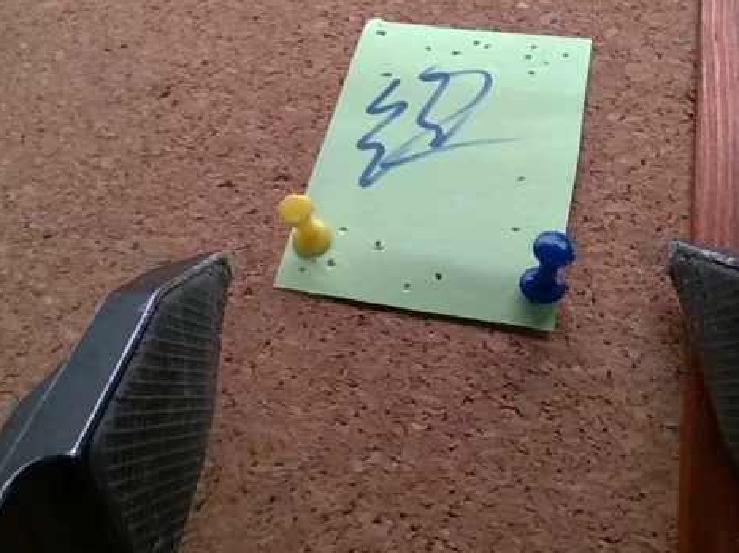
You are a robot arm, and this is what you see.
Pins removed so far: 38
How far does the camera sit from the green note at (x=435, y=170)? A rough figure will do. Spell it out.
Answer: Thirteen centimetres
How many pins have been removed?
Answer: So far, 38 pins have been removed.
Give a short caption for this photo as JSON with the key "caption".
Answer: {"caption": "A note pinned to a cork board between two gripper fingers"}
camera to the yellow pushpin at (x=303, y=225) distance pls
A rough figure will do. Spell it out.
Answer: Twelve centimetres
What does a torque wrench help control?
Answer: How tightly a fastener is turned
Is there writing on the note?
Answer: Yes, there are marker scribbles on the note.
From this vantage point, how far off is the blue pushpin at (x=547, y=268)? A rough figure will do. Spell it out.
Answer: Ten centimetres
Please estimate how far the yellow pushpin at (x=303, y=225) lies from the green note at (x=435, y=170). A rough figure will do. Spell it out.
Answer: Three centimetres
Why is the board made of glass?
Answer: It isn't glass; it looks like cork.
